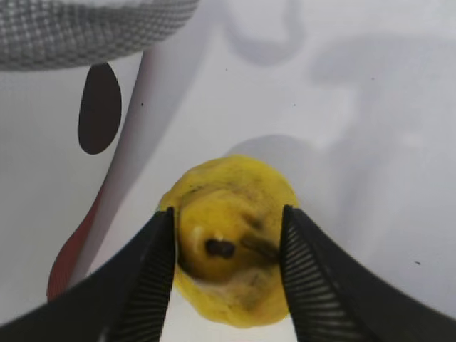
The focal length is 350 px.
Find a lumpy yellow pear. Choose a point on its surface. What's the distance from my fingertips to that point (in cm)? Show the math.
Where the fingertips would meet: pixel (226, 231), depth ≈ 12.1 cm
Lumpy yellow pear: pixel (228, 182), depth ≈ 13.3 cm
Ahead = object depth − fingertip depth = 13.3 − 12.1 = 1.2 cm
Right of the fingertips ≈ 0.1 cm
Down from the fingertips ≈ -1.6 cm
Straight-line distance = √(ahead² + right² + down²) = √(1.2² + 0.1² + (-1.6)²) = 2.0 cm
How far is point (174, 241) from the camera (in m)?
0.116
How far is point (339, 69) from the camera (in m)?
0.226
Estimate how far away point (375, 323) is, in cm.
6.0
